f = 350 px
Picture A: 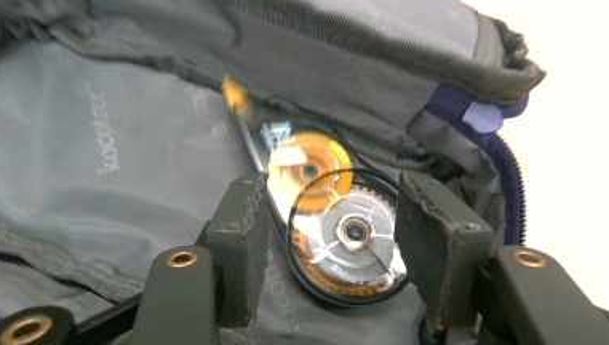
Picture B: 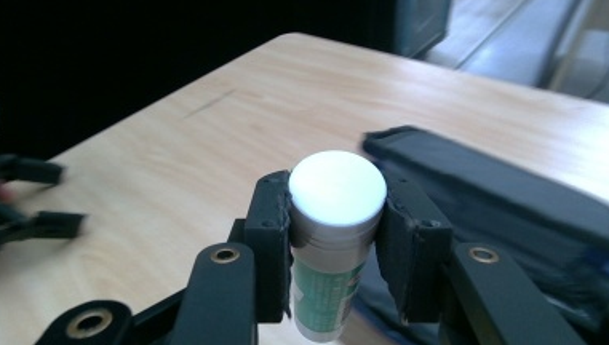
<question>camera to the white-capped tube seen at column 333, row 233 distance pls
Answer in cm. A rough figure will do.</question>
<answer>Approx. 9 centimetres</answer>
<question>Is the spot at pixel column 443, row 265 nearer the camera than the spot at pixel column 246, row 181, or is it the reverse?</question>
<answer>The spot at pixel column 443, row 265</answer>
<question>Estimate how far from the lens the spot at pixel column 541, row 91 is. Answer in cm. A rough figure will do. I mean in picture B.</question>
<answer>Approx. 41 centimetres</answer>
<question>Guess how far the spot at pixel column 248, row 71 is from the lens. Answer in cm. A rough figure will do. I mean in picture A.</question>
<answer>Approx. 15 centimetres</answer>
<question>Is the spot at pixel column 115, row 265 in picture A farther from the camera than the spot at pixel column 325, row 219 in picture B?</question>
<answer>Yes</answer>
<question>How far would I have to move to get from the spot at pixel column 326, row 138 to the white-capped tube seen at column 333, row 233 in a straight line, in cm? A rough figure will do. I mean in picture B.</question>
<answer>Approx. 31 centimetres</answer>
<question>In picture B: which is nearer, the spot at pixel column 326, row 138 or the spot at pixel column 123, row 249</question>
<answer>The spot at pixel column 123, row 249</answer>
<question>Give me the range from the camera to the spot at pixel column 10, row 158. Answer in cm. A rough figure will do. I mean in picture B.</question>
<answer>Approx. 35 centimetres</answer>
